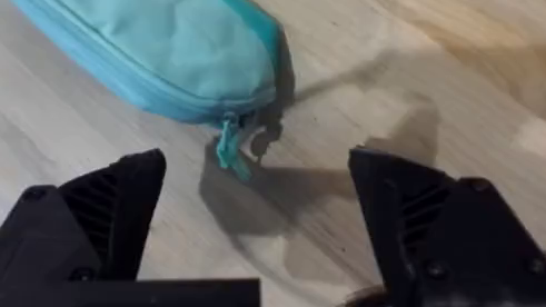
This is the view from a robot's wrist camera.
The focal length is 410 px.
Operator: Find the distance between the spot at (161,265) and the camera. Round it. Tell me briefly.
Robot: The spot at (161,265) is at a depth of 12 in.
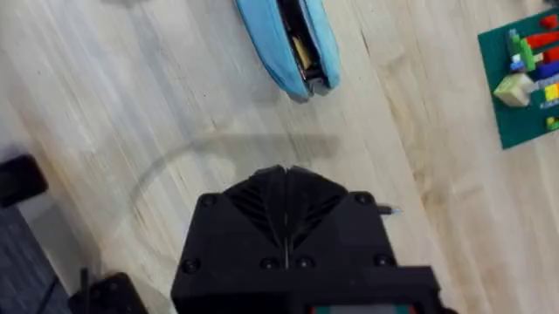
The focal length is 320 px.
Operator: Find the distance between the spot at (42,179) and the camera. Round it. Tell me briefly.
Robot: The spot at (42,179) is at a depth of 14 in.
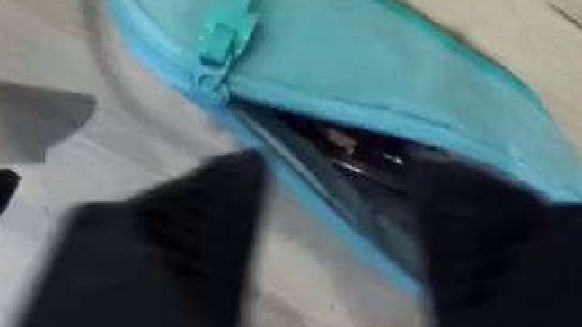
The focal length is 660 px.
Operator: Find the distance between the dark pen at (352,157) and the camera. Round it. Tell me briefly.
Robot: The dark pen at (352,157) is at a depth of 11 in.
